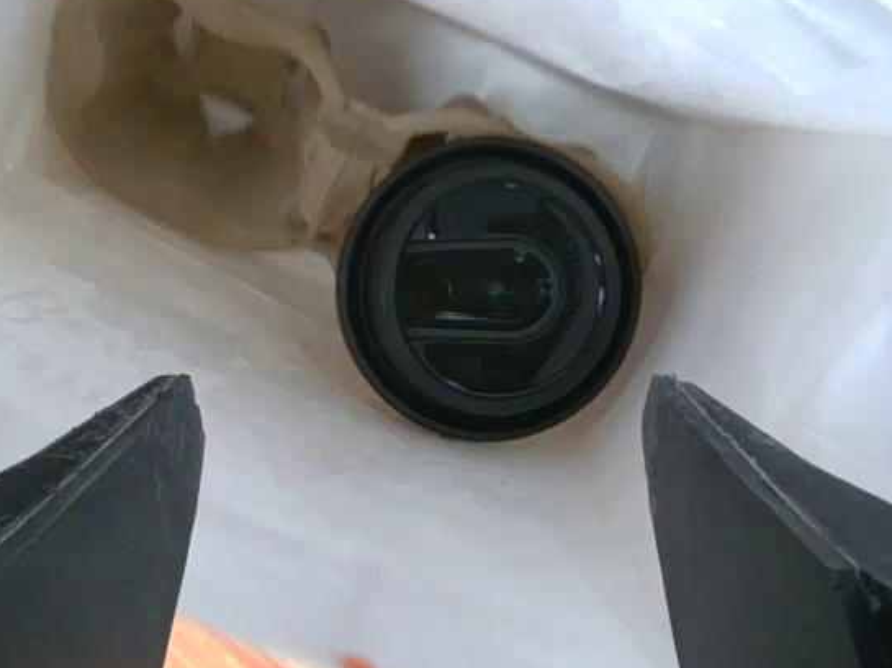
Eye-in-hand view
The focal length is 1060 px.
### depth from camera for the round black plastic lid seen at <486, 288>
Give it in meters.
About 0.300 meters

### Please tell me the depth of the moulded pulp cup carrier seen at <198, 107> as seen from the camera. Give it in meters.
About 0.399 meters

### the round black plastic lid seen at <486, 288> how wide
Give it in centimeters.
About 8.6 centimeters

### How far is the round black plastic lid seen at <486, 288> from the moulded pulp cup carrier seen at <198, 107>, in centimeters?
About 15.8 centimeters

